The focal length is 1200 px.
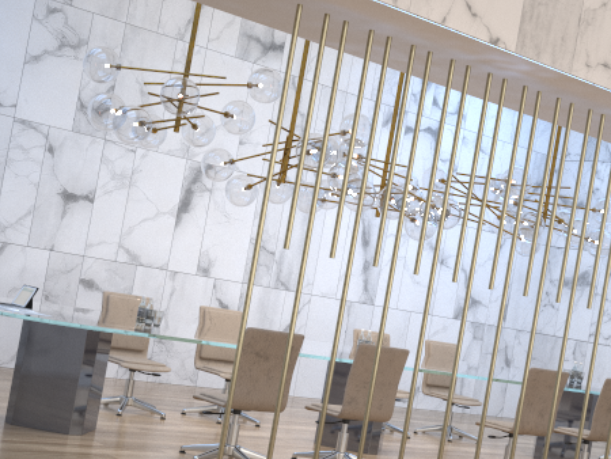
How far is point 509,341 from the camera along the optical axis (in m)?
16.7

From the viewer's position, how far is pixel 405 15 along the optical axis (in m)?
4.99

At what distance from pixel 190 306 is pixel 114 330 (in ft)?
18.3

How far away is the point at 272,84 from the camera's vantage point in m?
9.52

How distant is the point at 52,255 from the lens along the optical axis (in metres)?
12.7

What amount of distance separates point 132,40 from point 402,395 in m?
4.74

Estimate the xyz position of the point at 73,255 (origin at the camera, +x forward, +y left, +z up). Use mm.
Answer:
(12820, 2408, -283)

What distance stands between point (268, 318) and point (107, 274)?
7.01 ft

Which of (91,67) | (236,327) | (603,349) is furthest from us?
(603,349)

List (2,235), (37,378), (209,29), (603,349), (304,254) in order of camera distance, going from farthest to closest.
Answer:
1. (603,349)
2. (209,29)
3. (2,235)
4. (37,378)
5. (304,254)

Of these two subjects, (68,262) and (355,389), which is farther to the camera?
(68,262)

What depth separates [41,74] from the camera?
12500 millimetres

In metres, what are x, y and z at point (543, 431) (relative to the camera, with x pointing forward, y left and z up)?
(10.12, -2.04, -1.72)

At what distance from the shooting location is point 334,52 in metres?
14.6

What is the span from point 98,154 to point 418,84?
4511 mm

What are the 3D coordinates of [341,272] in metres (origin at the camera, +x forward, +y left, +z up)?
(14.87, -0.45, -0.53)

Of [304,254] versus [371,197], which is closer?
[304,254]

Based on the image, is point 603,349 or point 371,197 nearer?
point 371,197

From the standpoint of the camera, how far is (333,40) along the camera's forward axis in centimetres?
574

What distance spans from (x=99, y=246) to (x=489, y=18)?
332 inches

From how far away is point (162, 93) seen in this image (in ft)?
28.7

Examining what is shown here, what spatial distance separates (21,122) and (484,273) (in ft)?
22.2

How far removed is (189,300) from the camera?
13649 mm
